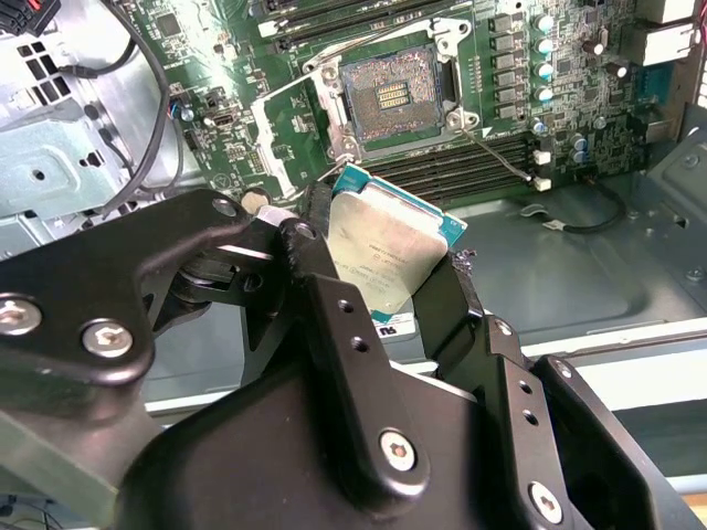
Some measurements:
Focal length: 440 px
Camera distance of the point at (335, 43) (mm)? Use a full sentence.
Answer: From the lens, the point at (335, 43) is about 259 millimeters away.
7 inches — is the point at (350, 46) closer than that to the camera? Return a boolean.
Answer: False
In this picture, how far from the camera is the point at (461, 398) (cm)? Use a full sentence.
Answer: Seen from the camera, the point at (461, 398) lies at a depth of 8.8 centimeters.
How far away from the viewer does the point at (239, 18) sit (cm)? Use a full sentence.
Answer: Seen from the camera, the point at (239, 18) lies at a depth of 25.5 centimeters.
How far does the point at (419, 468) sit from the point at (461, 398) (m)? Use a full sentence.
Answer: The point at (461, 398) and the point at (419, 468) are 0.028 meters apart.
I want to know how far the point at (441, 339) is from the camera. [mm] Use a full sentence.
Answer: The range from the camera to the point at (441, 339) is 129 millimeters.
